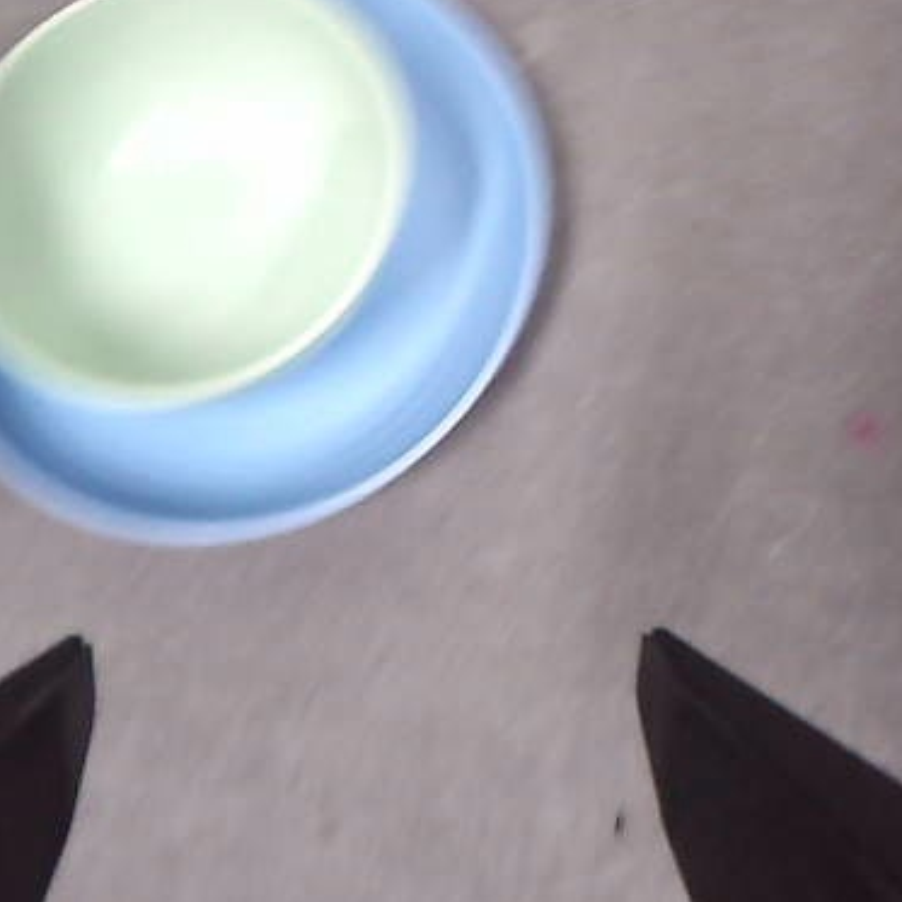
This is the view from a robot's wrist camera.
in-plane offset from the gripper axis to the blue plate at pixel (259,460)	left 3.4 cm and down 7.0 cm
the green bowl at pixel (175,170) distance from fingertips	29.3 cm
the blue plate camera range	35.0 cm
